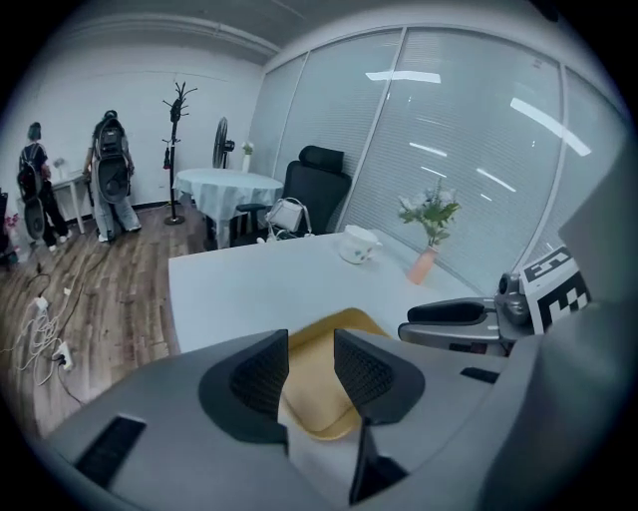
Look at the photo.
[INFO] viewer distance to the spot at (196, 152): 166 cm.
[INFO] viewer distance to the spot at (312, 201): 108 cm.
[INFO] viewer distance to the spot at (217, 201): 91 cm.
[INFO] viewer distance to the spot at (263, 181): 132 cm.
